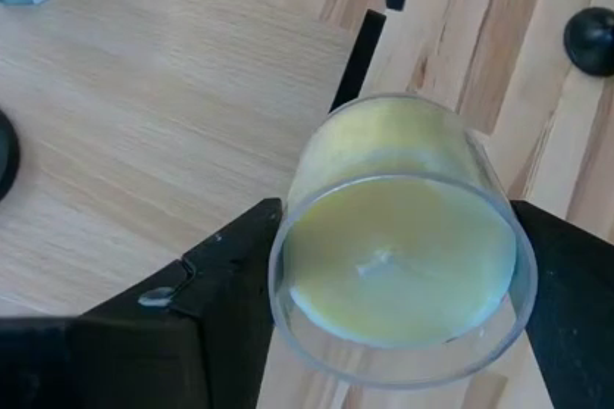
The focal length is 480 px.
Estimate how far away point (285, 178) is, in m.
0.26
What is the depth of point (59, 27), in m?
0.26
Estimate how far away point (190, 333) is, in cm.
6.1
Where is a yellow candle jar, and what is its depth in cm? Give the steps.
Position in the image: (403, 267)
Endpoints: (287, 211), (535, 283)
Apparent size = sqrt((535 - 287)**2 + (283 - 211)**2) = 258 px
Actual size ~ 5.0 cm
Distance = focal length * actual size / apparent size = 480 * 5.0 / 258 = 9.3 cm
